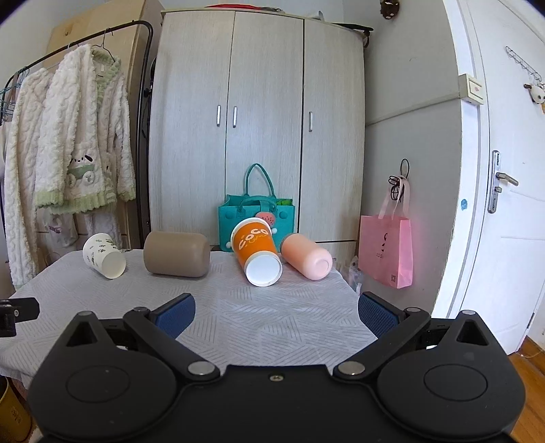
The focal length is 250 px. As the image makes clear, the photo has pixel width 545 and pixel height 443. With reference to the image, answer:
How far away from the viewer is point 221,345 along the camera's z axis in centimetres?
25.8

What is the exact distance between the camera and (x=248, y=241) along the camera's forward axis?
433 millimetres

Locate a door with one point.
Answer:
(503, 204)

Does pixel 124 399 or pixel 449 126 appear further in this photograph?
pixel 449 126

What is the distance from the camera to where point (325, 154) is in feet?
3.824

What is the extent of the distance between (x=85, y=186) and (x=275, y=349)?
0.825 m

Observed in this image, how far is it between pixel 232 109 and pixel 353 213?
2.605 feet

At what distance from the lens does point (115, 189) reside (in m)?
0.928

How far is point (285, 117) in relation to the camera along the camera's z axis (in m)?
1.075

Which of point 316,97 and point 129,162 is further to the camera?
point 316,97

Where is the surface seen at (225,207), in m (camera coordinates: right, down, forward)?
(-0.182, -0.114, 0.926)

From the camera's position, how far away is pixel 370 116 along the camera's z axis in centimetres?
116.4

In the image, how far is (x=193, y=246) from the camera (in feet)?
1.305

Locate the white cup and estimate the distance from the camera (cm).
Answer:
(103,256), 35.6 cm

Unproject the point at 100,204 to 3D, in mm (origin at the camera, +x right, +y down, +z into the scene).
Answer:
(-609, -119, 734)

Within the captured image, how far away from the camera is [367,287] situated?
3.870 feet

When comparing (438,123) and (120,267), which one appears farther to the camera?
(438,123)

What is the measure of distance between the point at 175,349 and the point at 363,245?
1.114m

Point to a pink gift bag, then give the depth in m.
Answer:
(386, 250), 0.928 m

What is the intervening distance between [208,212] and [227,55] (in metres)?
0.745
